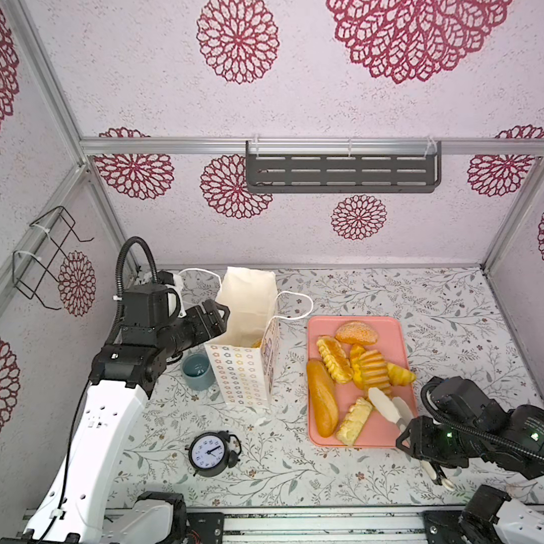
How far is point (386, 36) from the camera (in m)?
0.785
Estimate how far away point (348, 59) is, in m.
0.813
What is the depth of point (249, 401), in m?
0.912
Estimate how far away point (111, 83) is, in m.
0.848
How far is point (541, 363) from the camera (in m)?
1.039
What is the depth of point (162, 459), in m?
0.848
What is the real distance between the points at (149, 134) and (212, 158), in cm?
16.0
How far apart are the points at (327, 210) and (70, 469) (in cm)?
91.8
